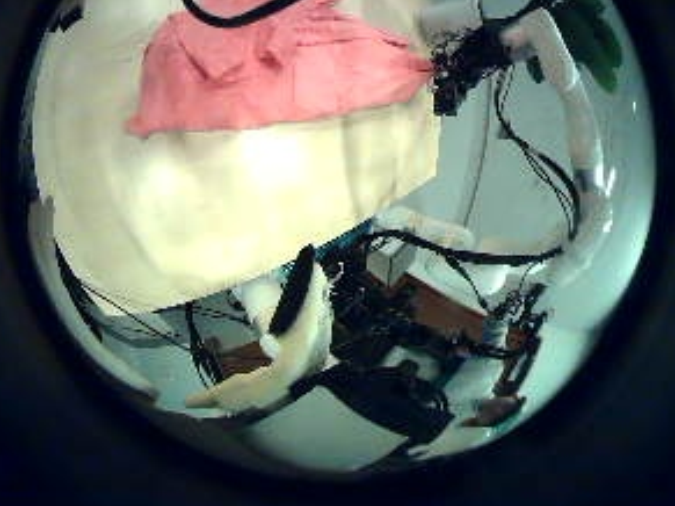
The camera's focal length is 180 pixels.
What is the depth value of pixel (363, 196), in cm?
I'd estimate 43.7 centimeters.
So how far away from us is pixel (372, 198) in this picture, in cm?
46.8 centimeters or so.
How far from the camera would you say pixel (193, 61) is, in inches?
Maybe 3.0 inches.
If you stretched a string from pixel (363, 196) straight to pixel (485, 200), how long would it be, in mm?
Around 1078 millimeters.
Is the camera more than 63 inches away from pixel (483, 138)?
no
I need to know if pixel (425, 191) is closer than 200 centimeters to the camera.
yes
